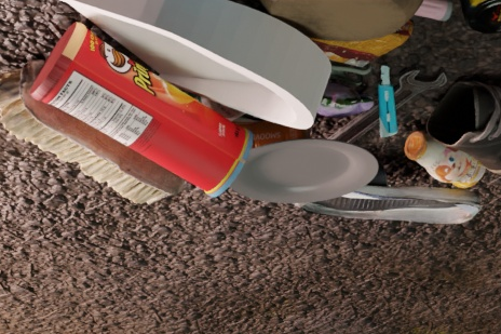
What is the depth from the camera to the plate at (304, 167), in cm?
115.4
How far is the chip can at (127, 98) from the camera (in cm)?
100.9
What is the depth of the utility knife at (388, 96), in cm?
113.1
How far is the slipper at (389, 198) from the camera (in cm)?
128.1
